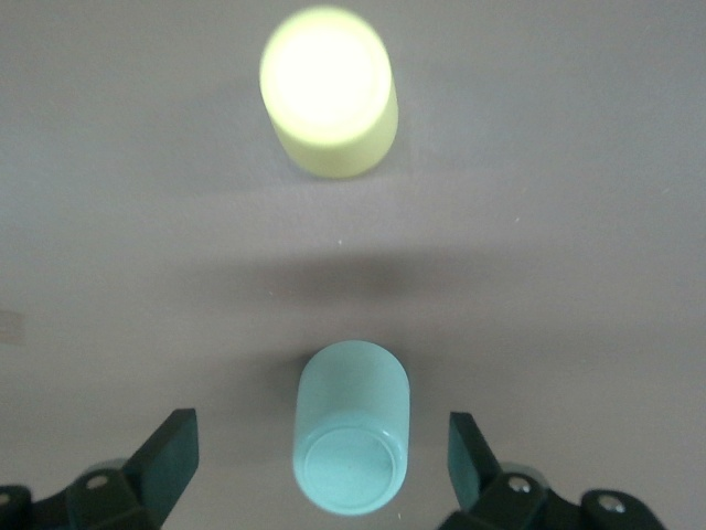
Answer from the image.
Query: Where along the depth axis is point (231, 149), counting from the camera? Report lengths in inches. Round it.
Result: 10 inches
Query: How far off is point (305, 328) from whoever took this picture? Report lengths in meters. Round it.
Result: 0.28 meters
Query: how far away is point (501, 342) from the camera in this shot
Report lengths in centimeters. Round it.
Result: 28 centimeters
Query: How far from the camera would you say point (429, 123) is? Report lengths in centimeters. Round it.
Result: 26 centimeters
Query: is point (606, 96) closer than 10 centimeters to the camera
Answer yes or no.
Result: no
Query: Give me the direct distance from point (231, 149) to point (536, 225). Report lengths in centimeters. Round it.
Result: 20 centimeters
